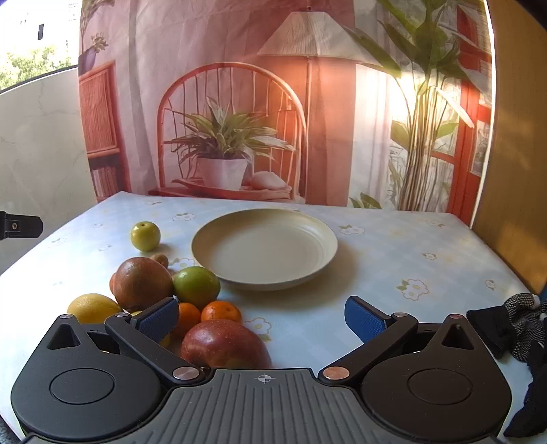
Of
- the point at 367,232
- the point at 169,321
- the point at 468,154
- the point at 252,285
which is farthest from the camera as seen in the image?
the point at 468,154

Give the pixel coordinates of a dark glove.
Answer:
[513,324]

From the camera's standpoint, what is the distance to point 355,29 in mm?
396

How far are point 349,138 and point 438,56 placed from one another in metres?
0.33

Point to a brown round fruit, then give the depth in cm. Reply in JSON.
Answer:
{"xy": [142, 283], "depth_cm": 22.0}

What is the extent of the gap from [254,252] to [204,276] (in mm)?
115

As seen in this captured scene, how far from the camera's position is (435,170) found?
51.3 cm

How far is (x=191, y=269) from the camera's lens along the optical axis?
9.89 inches

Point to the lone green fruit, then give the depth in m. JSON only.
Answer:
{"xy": [145, 236], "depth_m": 0.349}

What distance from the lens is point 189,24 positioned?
0.45 m

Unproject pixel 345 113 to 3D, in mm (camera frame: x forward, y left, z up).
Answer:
(514, -189, 284)

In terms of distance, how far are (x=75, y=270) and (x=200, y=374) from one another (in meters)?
0.38

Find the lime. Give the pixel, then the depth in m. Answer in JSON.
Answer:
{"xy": [197, 287], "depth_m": 0.241}

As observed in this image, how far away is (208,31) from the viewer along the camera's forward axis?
1.499ft

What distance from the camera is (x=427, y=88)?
42.5cm

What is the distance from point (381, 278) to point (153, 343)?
29.6 centimetres

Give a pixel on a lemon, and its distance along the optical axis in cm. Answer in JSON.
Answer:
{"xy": [92, 307], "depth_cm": 19.2}

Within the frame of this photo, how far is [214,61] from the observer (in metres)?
0.50

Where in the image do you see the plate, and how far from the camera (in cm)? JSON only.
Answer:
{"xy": [265, 273], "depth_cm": 31.1}

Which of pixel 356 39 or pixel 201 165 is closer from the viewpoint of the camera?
pixel 356 39

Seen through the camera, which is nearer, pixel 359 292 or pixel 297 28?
pixel 359 292

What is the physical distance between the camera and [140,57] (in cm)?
51.2

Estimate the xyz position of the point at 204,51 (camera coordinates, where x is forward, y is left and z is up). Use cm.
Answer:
(48.7, 13.9, 45.3)
